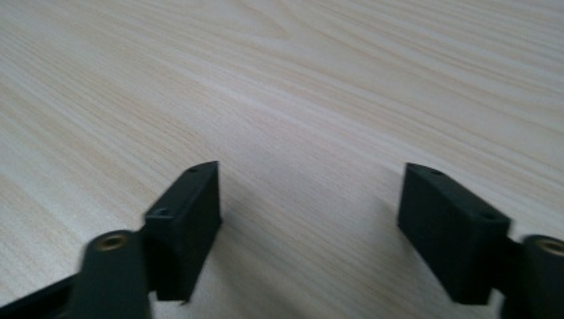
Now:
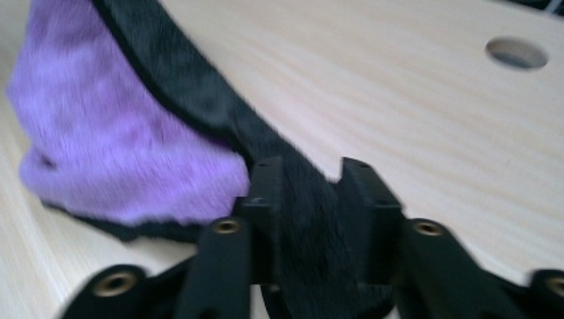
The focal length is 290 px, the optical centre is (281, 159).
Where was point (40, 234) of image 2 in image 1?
out of view
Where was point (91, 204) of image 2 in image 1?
out of view
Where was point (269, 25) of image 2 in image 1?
out of view
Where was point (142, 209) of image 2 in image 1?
out of view
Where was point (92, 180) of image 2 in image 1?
out of view
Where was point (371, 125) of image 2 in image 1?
out of view
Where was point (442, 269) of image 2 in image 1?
on the gripper
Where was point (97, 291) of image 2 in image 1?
on the gripper
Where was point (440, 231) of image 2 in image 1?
on the gripper
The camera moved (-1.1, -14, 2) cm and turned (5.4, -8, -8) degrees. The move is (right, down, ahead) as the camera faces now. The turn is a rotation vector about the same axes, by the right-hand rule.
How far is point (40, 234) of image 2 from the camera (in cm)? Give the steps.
Same point in image 1: out of view, so can't triangulate
Estimated depth ≈ 18.1 cm
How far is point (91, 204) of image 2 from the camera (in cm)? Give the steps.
Same point in image 1: out of view, so can't triangulate
Estimated depth ≈ 17.1 cm
